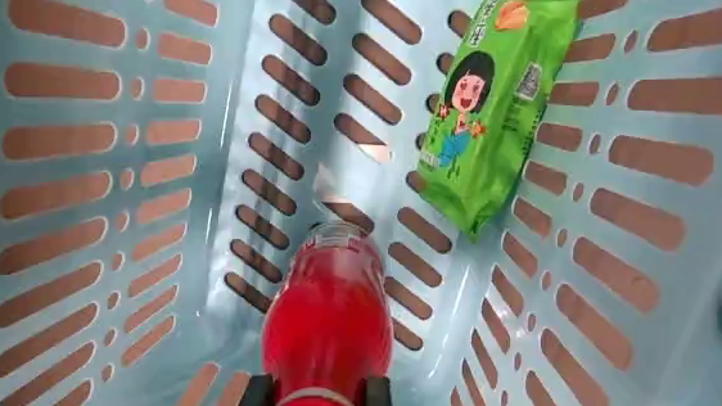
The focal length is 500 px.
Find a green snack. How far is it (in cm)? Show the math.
Position in the image: (495, 95)
Opposite edges: (446, 78), (542, 115)
Span in the image = √((542 - 446)² + (115 - 78)²) = 103 px
Real span ≈ 5.0 cm
Distance from the camera = focal length · real span / span in the image = 500 · 5.0 / 103 = 24.3 cm
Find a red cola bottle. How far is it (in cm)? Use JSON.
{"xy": [324, 332], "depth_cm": 15.9}
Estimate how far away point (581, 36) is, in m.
0.216
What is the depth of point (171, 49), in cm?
21.7
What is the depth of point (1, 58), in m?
0.138
